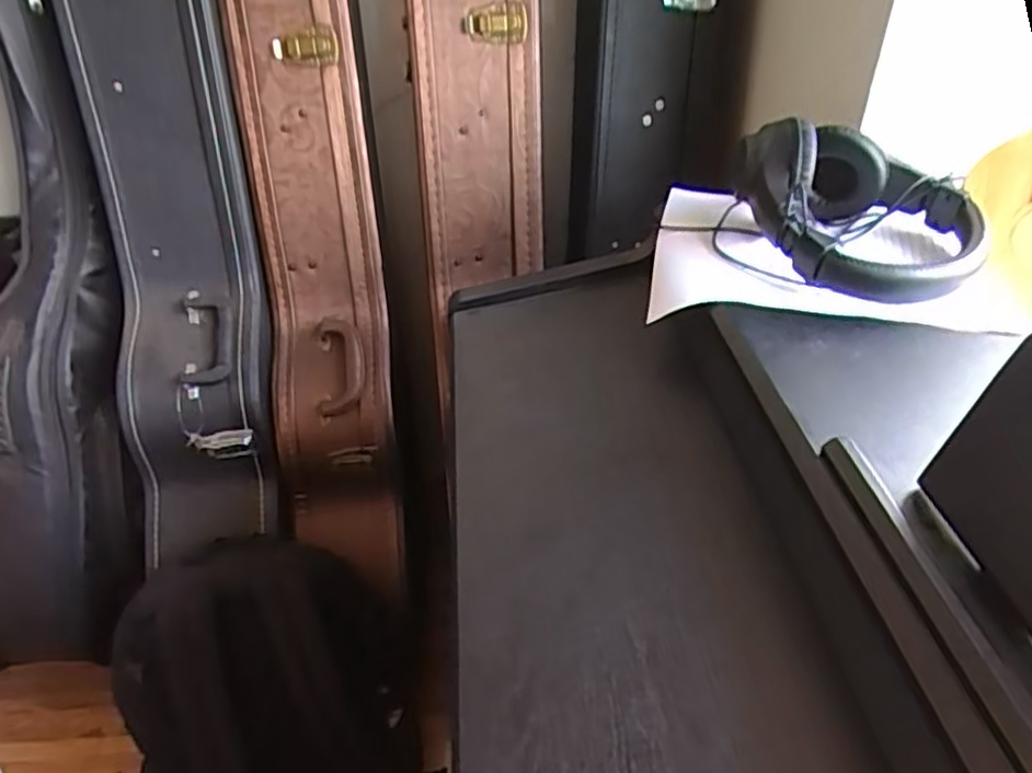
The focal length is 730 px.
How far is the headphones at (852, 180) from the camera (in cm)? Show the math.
Edges: (740, 142), (977, 270)
Real span ~ 21.4 cm
Apparent span = sqrt((977 - 740)**2 + (270 - 142)**2) = 269 px
Depth = focal length * real span / apparent span = 730 * 21.4 / 269 = 58.1 cm
